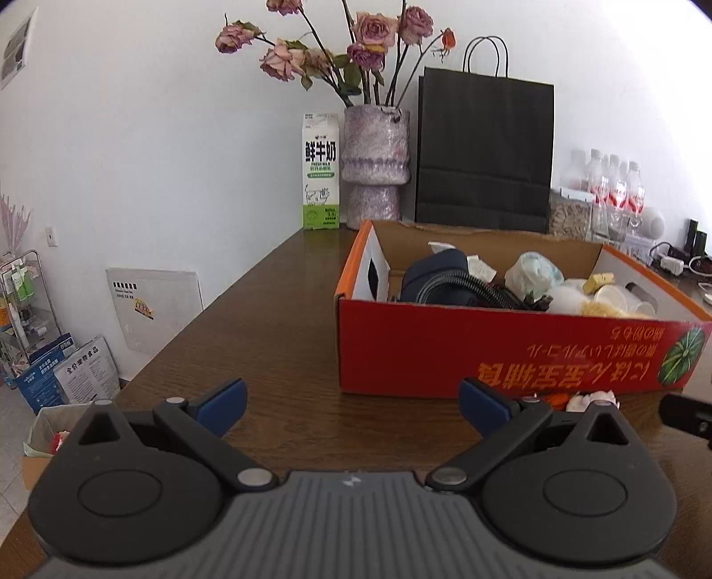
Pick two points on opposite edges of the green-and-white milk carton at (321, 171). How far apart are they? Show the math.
True span ≈ 7.0 cm
Opposite edges: (302, 171), (339, 171)
Span in the image = 339 − 302 = 37 px
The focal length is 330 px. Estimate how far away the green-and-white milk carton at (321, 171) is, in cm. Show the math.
Depth = focal length × true span / span in the image = 330 × 7.0 / 37 = 62.4 cm
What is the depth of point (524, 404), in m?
0.091
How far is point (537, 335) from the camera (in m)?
0.177
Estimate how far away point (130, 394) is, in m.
0.204
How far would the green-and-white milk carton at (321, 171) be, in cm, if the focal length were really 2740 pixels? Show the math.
Depth = focal length × true span / span in the image = 2740 × 7.0 / 37 = 518.4 cm
